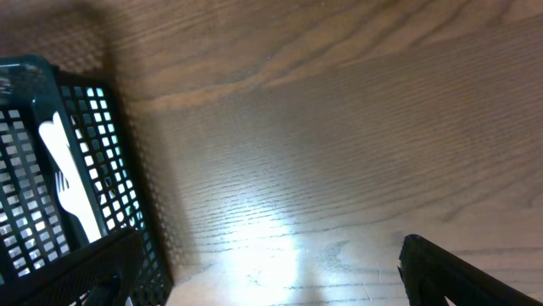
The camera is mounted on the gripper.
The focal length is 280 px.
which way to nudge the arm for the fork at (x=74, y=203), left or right left
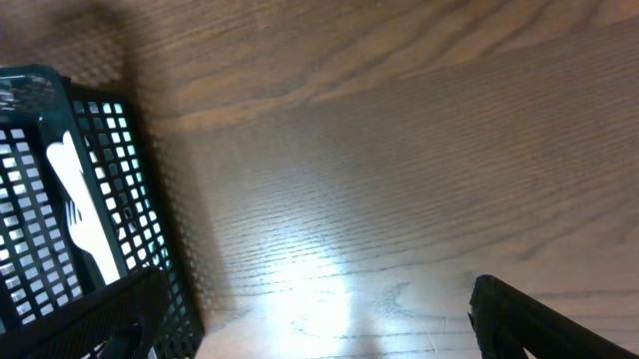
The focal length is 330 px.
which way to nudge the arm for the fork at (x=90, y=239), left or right left
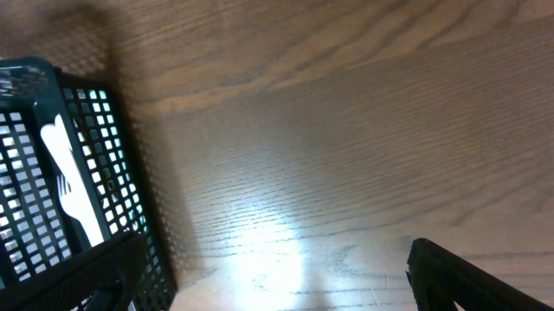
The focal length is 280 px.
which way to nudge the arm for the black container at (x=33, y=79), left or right left
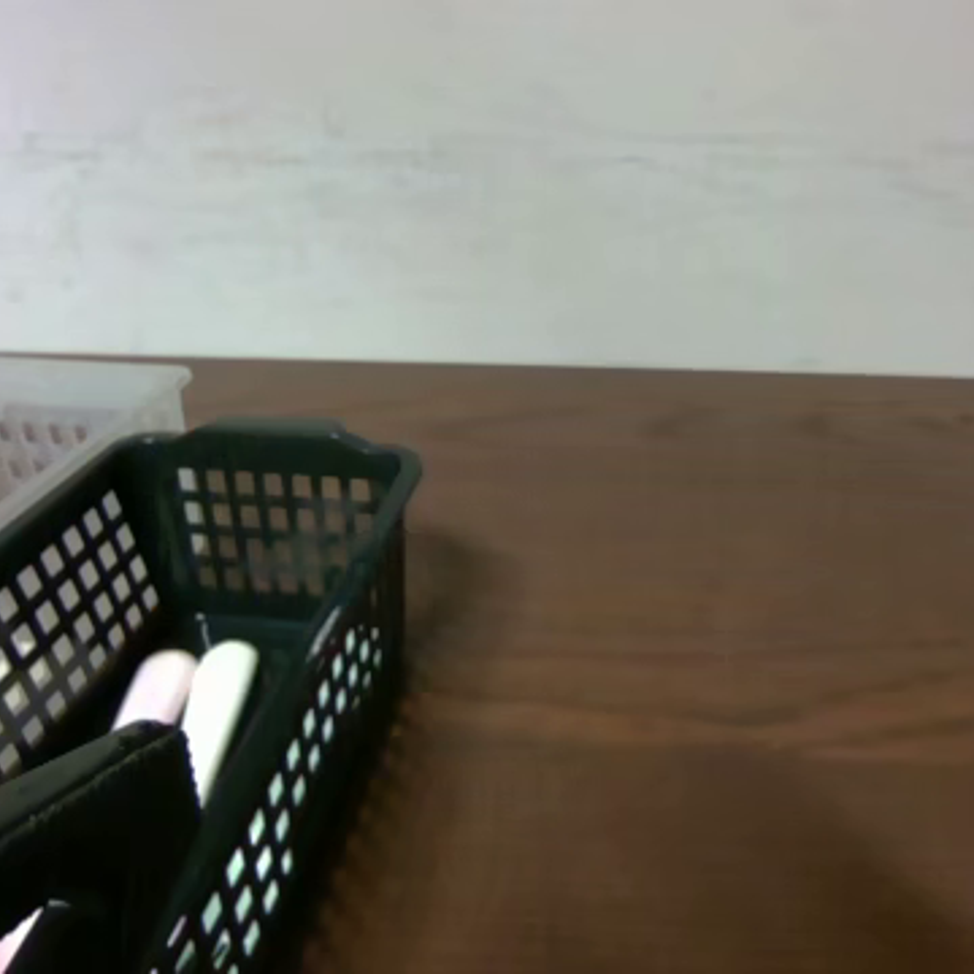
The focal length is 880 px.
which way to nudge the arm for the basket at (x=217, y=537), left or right left
